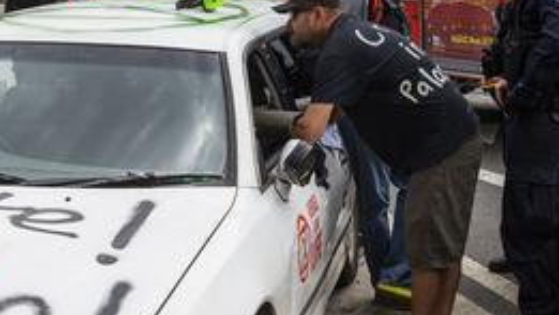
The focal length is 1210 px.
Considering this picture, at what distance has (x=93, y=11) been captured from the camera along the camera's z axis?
5.05 meters

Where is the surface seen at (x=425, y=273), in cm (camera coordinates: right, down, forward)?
(60, 48, 498)

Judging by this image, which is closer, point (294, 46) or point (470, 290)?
point (294, 46)

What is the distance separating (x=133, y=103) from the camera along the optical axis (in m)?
4.20

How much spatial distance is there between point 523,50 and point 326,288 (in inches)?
50.5

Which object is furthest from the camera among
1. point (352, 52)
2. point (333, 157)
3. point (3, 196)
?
point (333, 157)

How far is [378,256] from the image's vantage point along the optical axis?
5.92m

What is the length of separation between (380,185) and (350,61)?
1.49 metres

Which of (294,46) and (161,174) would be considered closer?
(161,174)

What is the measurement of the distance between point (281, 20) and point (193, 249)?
214 cm

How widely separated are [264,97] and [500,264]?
7.92ft

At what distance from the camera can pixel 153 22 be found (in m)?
4.75

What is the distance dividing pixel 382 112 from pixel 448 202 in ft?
1.49

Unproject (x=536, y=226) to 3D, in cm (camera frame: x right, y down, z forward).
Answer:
(104, 28, 490)

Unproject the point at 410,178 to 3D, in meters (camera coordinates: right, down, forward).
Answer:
(0.54, 0.09, 5.02)

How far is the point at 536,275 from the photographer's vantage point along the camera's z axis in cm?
496

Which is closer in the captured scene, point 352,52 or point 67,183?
point 67,183

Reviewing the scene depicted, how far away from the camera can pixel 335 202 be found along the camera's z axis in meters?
5.24

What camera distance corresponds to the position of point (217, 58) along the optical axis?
14.4ft

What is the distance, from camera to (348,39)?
4.59m

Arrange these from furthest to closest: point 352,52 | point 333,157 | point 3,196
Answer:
1. point 333,157
2. point 352,52
3. point 3,196

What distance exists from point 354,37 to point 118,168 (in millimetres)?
1137

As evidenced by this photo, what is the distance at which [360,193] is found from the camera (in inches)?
232
